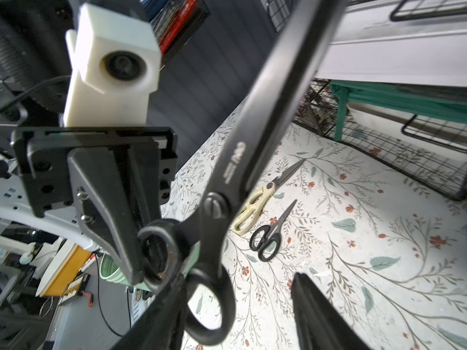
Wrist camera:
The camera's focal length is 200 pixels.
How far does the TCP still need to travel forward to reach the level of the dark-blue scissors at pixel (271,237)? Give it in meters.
about 0.198 m
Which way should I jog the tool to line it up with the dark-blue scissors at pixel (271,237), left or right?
right
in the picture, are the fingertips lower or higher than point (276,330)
higher
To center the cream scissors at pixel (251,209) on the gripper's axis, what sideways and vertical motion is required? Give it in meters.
0.011 m right / 0.156 m down
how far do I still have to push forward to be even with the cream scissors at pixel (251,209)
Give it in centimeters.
about 26.7 cm
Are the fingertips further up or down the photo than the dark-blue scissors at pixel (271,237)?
down
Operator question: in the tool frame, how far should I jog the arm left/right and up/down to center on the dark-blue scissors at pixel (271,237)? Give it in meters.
0.043 m right / 0.161 m down
